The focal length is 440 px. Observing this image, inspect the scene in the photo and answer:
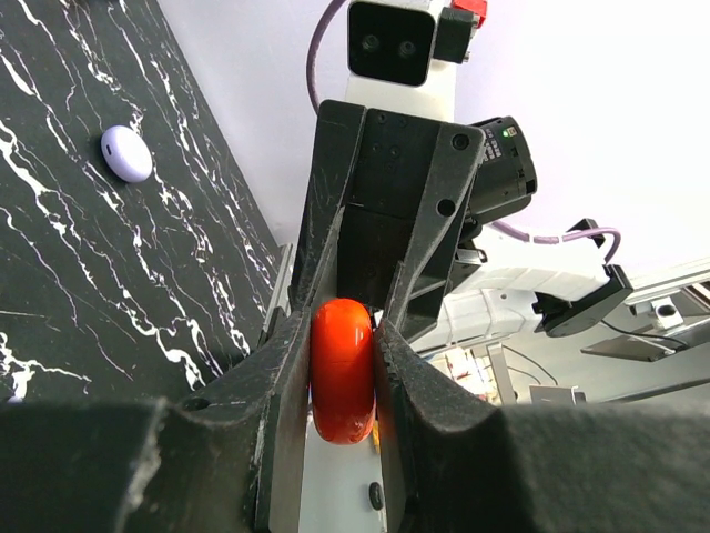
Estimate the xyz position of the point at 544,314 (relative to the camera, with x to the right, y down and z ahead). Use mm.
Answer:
(228, 52, 501)

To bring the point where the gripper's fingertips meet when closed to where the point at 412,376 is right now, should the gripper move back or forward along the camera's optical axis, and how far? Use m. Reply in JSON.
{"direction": "back", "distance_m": 0.059}

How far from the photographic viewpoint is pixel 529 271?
1.323ft

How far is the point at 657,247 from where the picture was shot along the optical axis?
2.566 ft

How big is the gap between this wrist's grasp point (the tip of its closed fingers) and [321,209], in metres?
0.065

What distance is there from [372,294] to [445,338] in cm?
30.6

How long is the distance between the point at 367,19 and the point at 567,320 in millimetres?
410

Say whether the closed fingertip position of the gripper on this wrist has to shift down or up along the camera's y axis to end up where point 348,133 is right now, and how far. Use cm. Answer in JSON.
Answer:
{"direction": "up", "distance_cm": 8.3}

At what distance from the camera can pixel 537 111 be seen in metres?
0.666

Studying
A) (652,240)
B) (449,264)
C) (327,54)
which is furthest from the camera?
(652,240)

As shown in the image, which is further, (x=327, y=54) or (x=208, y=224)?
(x=327, y=54)

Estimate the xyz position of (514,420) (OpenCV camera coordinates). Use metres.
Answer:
(0.013, 0.012, 0.033)

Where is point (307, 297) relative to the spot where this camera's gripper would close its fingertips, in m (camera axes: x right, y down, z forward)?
(-0.013, -0.008, 0.019)

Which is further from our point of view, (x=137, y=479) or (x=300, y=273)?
(x=300, y=273)

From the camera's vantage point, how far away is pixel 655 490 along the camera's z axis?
3.0cm

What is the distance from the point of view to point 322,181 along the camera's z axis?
0.658ft

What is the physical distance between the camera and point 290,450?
3.67 inches

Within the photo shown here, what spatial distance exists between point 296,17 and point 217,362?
492mm

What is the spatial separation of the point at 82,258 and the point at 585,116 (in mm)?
703

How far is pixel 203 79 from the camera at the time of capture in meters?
0.635

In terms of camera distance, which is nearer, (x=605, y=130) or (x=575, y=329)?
(x=575, y=329)

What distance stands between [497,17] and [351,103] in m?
0.528

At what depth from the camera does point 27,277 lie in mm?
258

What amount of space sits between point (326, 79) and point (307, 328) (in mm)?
614

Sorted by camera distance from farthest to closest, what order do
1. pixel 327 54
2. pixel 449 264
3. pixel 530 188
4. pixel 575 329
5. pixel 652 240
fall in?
pixel 652 240 > pixel 327 54 > pixel 575 329 > pixel 530 188 > pixel 449 264

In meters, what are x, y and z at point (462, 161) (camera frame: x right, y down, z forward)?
(0.052, -0.049, 0.198)

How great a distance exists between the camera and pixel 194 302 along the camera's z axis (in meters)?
0.431
